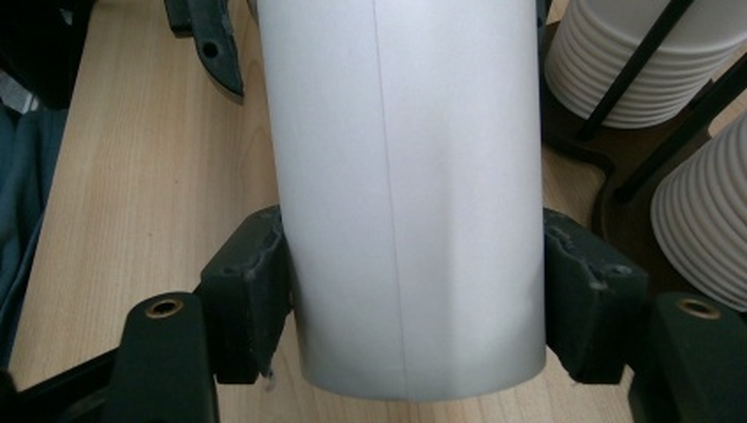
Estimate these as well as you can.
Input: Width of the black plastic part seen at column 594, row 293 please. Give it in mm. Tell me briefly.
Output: Roughly 23mm.
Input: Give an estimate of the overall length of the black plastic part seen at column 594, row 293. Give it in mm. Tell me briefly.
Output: 34mm or so.
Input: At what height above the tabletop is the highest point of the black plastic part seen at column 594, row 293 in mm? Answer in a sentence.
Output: It reaches 101mm.
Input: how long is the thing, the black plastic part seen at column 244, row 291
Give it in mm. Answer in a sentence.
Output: It's about 39mm long.
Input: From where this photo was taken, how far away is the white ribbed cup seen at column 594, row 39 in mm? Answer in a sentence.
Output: That's 171mm.
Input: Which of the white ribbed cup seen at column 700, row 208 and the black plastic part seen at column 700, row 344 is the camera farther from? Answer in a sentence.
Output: The white ribbed cup is deeper.
